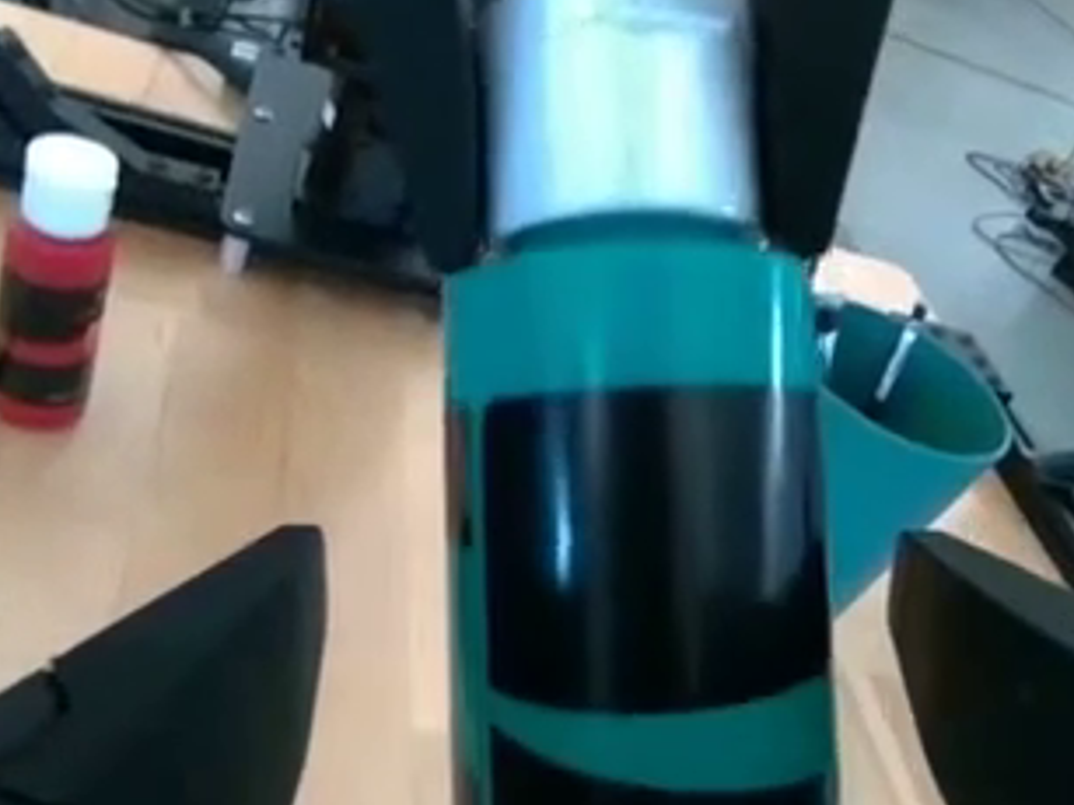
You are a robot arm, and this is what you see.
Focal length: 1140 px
Prompt: Wedging a spacer between the teal cup and the white cap seen at (68, 162), should it be placed just right or left of the white cap seen at (68, 162) in the image?
Response: right

Prompt: If this photo were cropped to just its left half, would most of the white cap seen at (68, 162) survive the crop?
Response: yes

